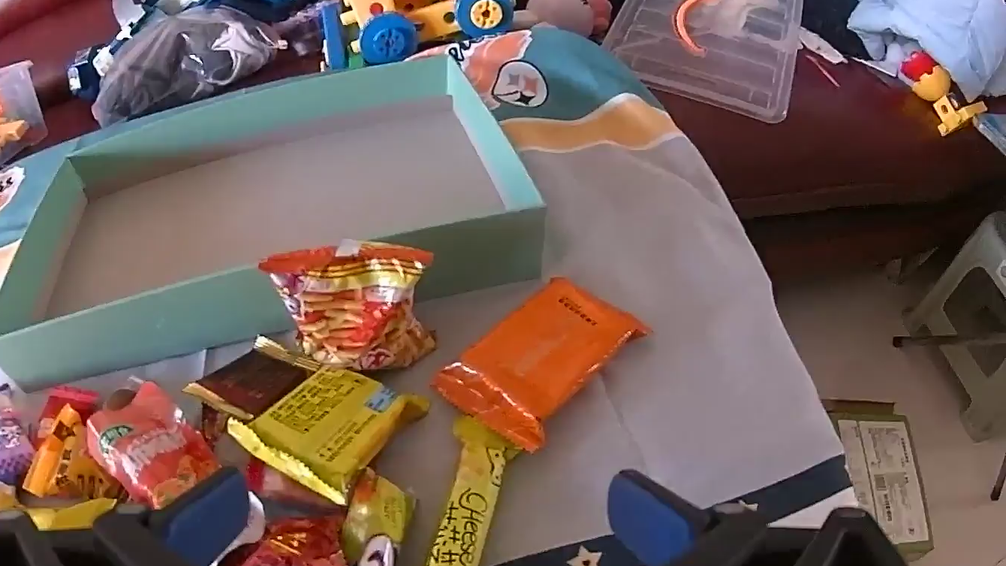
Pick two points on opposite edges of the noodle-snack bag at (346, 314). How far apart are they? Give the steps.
True span ≈ 6.6 cm
Opposite edges: (344, 241), (349, 368)
Span in pixels = √((349 - 344)² + (368 - 241)²) = 127 px
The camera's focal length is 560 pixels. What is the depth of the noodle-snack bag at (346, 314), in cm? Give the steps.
Distance = focal length × true span / span in pixels = 560 × 6.6 / 127 = 29.1 cm
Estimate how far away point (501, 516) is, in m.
0.253
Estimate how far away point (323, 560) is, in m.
0.222
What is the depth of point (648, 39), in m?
0.688
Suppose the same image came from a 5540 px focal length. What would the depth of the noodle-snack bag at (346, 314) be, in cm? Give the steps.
Distance = focal length × true span / span in pixels = 5540 × 6.6 / 127 = 287.9 cm
